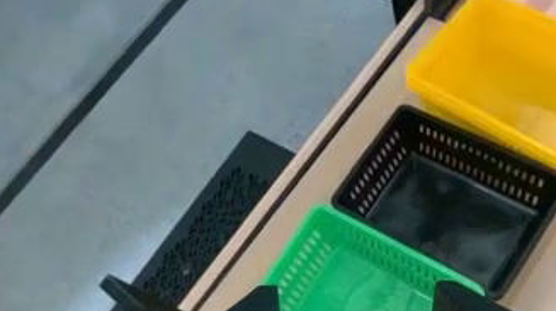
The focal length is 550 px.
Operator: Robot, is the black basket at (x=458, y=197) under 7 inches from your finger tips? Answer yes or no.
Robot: no
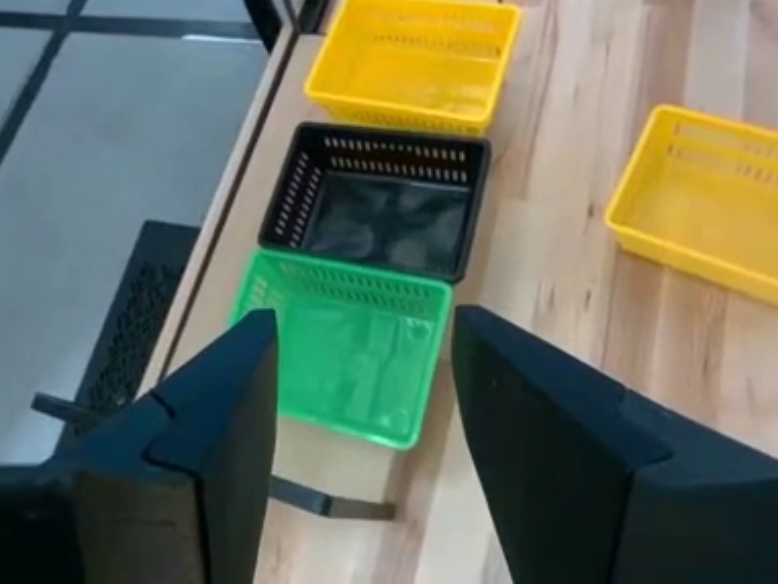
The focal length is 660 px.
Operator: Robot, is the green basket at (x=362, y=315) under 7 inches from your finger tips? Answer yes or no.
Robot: no
